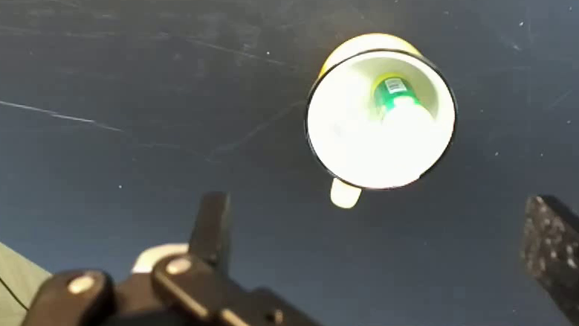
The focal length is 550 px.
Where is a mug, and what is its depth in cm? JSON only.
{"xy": [328, 120], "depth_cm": 35.3}
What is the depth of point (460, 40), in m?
0.404
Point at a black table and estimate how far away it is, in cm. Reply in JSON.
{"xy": [111, 61], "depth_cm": 44.4}
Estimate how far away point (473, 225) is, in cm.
46.0
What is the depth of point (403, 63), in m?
0.392
